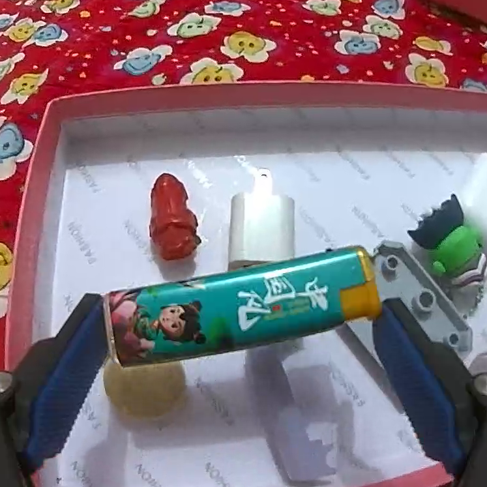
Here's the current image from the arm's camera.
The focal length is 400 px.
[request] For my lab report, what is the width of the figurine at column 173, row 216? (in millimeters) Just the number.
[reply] 19
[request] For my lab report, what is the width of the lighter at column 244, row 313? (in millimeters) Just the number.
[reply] 22
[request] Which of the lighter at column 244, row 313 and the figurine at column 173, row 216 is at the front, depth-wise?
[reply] lighter
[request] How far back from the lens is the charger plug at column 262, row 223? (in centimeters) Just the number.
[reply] 15.1
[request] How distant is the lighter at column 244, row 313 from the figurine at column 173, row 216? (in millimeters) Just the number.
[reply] 66
